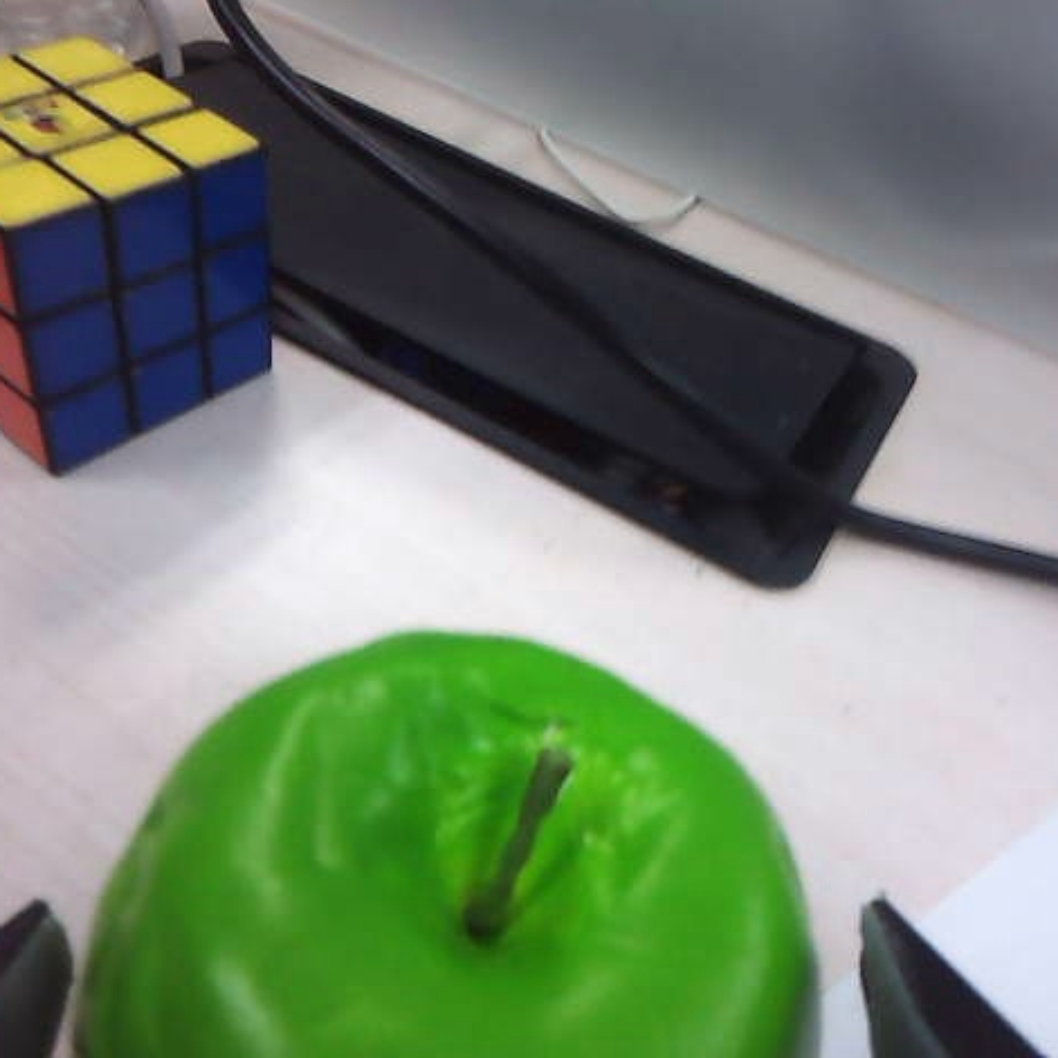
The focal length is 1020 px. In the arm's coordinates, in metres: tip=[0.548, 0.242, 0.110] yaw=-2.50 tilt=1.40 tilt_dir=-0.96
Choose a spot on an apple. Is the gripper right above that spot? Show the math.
Apple: pixel (454, 868)
Spot straight below the gripper: (461, 913)
Offset right in the picture ≈ -0.002 m
Offset up in the picture ≈ 0.003 m
Picture right, in the arm's axes = (cos(yaw), sin(yaw)) = (cos(-2.50), sin(-2.50)) = (-0.801, -0.598)
Picture up, in the arm's axes = (-sin(yaw), cos(yaw)) = (0.598, -0.801)
Move = offset right × picture right + offset up × picture up = -0.002 × (-0.801, -0.598) + 0.003 × (0.598, -0.801) = (0.003, -0.001) m
Goal = tip + move = (0.548, 0.242) + (0.003, -0.001) = (0.551, 0.241) m
Length of the move = √(0.003² + (-0.001)²) = 0.003 m
Lined up (within 0.02 m)? 0.003 < 0.02, so yes
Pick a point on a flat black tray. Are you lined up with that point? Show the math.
Flat black tray: pixel (591, 374)
Spot straight below the gripper: (461, 913)
Offset right in the picture ≈ 0.022 m
Offset up in the picture ≈ 0.165 m
Picture right, in the arm's axes = (cos(yaw), sin(yaw)) = (cos(-2.50), sin(-2.50)) = (-0.801, -0.598)
Picture up, in the arm's axes = (-sin(yaw), cos(yaw)) = (0.598, -0.801)
Move = offset right × picture right + offset up × picture up = 0.022 × (-0.801, -0.598) + 0.165 × (0.598, -0.801) = (0.081, -0.145) m
Goal = tip + move = (0.548, 0.242) + (0.081, -0.145) = (0.629, 0.097) m
Length of the move = √(0.081² + (-0.145)²) = 0.166 m
Lined up (within 0.02 m)? 0.166 ≥ 0.02, so no
